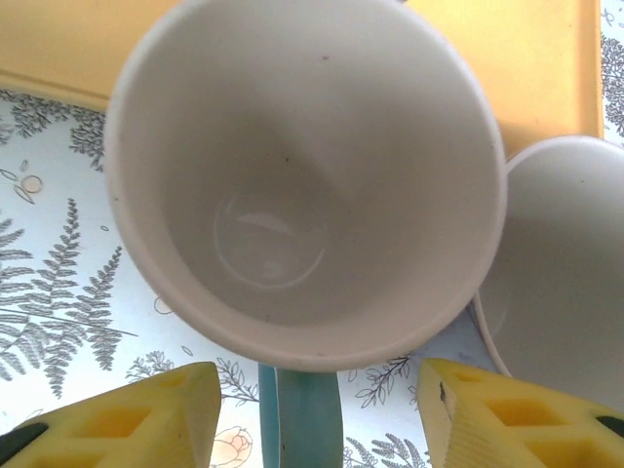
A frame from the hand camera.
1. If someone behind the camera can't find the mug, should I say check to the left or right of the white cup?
Left
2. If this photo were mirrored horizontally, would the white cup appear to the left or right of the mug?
Left
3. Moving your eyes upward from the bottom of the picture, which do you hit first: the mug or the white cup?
The white cup
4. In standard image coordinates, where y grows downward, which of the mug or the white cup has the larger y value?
The white cup
